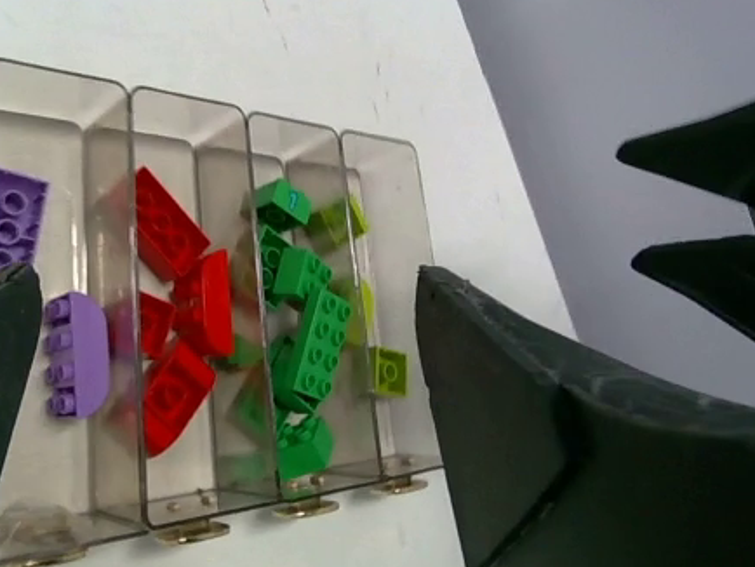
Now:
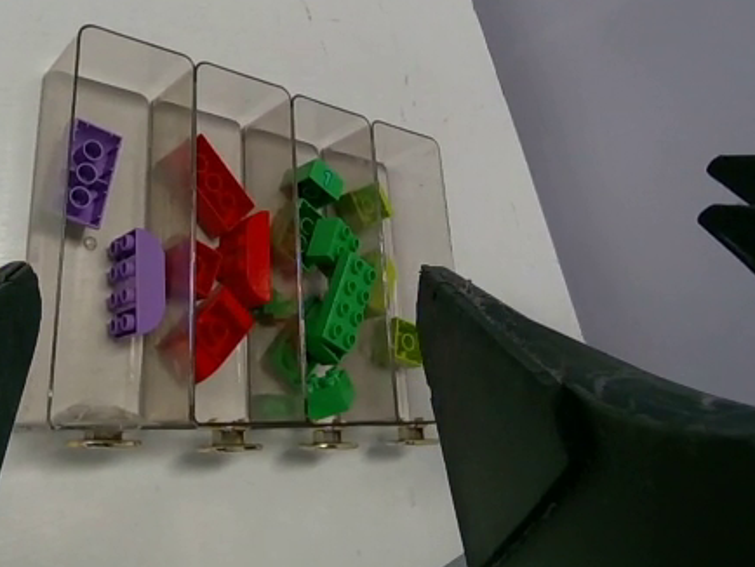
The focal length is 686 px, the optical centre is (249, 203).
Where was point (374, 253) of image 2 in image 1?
[349, 281]
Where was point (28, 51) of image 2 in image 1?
out of view
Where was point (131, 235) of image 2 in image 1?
[65, 300]
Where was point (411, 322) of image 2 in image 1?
[396, 344]
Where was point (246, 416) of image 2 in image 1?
[212, 481]
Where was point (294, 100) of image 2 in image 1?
[250, 118]
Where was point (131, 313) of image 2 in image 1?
[69, 393]
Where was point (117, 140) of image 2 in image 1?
[43, 186]
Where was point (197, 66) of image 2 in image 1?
[132, 94]
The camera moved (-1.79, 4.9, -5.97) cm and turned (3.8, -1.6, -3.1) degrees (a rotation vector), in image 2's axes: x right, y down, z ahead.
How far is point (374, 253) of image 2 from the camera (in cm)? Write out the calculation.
Same point in image 1: (349, 281)
Lens distortion: small
Corrected for the turn = (349, 281) rotated by (-3.8, 1.6, 3.1) degrees = (364, 334)
Disparity in y = 334 − 253 = 81 px
Pixels from centre = 334 − 203 = 131 px
Depth = (focal length × move down − pixels from centre × move ahead) ÷ disparity = (686 × 4.9 − 131 × (-5.97)) ÷ 81 = (3361.4 − (-782.07)) ÷ 81 = 4143.47 ÷ 81 = 51.2 cm
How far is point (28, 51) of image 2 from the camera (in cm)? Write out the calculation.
Same point in image 1: out of view, so can't triangulate
Depth ≈ 43.9 cm
